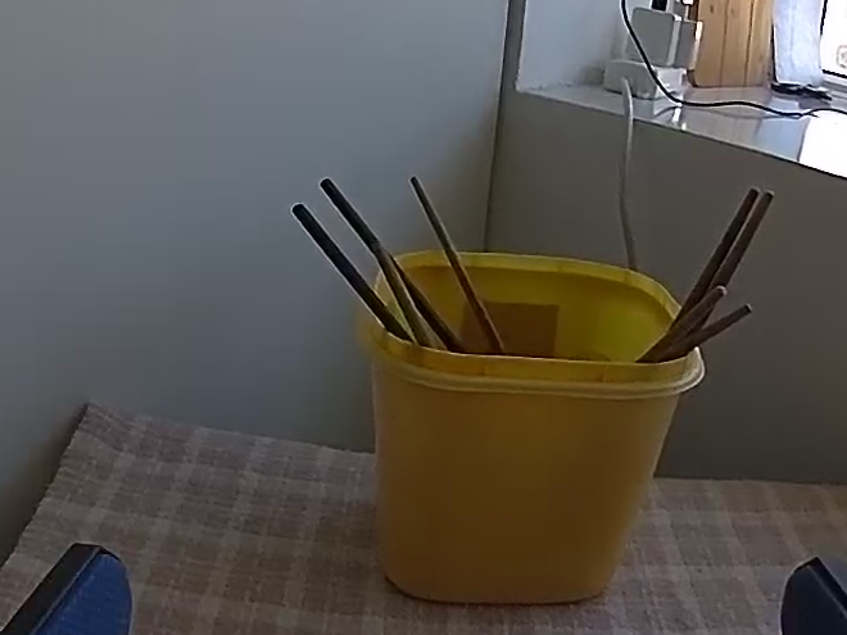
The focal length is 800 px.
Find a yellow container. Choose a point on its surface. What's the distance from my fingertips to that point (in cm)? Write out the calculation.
Where the fingertips would meet: at (442, 540), depth ≈ 13.1 cm
Yellow container: at (512, 470), depth ≈ 31.8 cm
Ahead = object depth − fingertip depth = 31.8 − 13.1 = 18.7 cm
Right of the fingertips ≈ 2.8 cm
Down from the fingertips ≈ 2.0 cm
Distance = √(ahead² + right² + down²) = √(18.7² + 2.8² + 2.0²) = 19.0 cm
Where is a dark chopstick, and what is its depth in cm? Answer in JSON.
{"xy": [492, 325], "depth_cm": 38.7}
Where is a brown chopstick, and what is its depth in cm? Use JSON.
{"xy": [406, 290], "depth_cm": 33.7}
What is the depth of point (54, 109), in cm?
36.3
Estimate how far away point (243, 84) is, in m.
0.45
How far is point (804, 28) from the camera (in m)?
1.07
